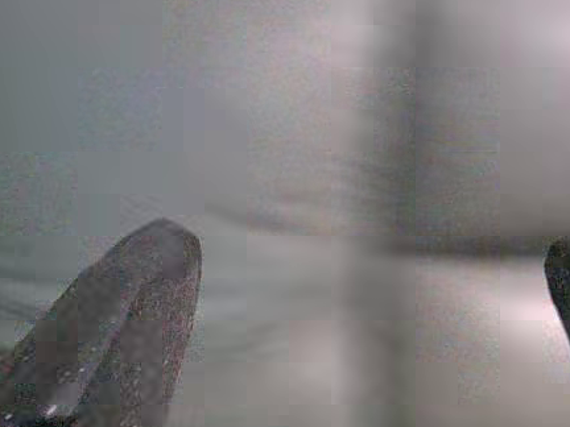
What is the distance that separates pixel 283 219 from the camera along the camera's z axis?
543mm

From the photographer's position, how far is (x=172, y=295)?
0.275ft

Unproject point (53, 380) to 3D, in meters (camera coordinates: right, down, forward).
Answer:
(-0.025, 0.018, 0.059)

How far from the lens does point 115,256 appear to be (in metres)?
0.080

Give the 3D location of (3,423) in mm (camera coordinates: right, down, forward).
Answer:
(-28, 21, 56)

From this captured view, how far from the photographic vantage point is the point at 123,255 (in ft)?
0.265

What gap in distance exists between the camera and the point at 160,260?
0.266 ft

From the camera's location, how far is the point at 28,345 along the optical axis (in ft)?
0.209

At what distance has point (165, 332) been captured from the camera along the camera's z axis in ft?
0.271

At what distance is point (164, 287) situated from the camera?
0.080 m

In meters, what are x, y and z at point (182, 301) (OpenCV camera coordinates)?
(-0.017, 0.015, 0.091)

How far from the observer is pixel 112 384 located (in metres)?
0.065
